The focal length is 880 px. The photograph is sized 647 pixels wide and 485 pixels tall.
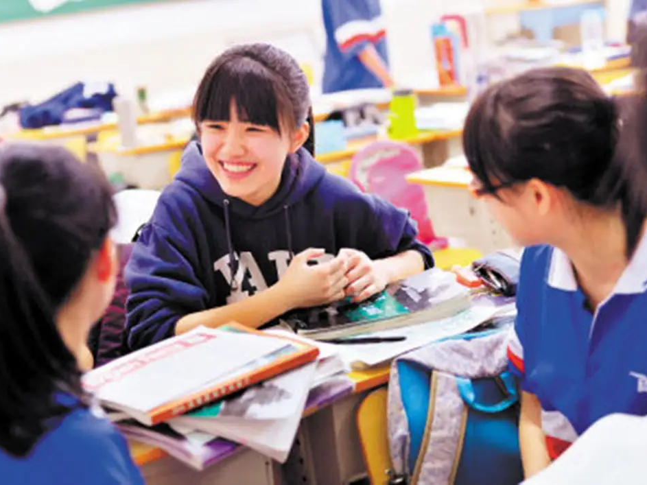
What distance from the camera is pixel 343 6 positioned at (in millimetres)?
4373

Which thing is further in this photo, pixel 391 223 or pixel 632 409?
pixel 391 223

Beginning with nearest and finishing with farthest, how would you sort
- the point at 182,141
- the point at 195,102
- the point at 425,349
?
the point at 425,349 → the point at 195,102 → the point at 182,141

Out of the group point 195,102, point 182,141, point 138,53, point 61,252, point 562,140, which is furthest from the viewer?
point 138,53

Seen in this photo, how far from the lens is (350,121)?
13.4 ft

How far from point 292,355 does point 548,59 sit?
132 inches

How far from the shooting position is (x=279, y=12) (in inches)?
245

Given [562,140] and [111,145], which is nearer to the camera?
[562,140]

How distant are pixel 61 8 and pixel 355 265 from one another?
4437 mm

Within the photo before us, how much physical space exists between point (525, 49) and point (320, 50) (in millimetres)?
1994

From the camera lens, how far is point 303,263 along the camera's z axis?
178 cm

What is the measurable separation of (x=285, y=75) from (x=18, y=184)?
0.92 metres

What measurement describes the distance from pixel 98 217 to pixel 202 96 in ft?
2.63

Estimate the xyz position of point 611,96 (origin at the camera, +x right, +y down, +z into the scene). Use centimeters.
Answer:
(43, -22, 131)

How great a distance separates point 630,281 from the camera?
4.33ft

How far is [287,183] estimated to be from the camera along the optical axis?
6.39 feet

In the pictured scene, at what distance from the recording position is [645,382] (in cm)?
133

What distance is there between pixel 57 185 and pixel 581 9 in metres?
5.30

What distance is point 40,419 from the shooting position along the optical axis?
101 centimetres

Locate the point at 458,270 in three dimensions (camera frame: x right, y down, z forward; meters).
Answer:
(0.30, 0.06, 1.94)

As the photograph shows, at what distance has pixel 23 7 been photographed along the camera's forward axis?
549cm

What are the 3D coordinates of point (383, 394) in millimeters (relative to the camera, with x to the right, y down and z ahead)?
(105, 265, 1522)

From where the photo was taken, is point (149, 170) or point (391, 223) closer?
point (391, 223)
